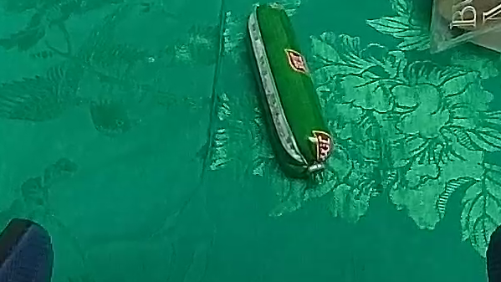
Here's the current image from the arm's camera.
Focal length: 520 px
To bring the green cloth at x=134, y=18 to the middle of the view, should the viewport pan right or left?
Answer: left
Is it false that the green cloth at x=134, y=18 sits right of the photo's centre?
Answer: yes
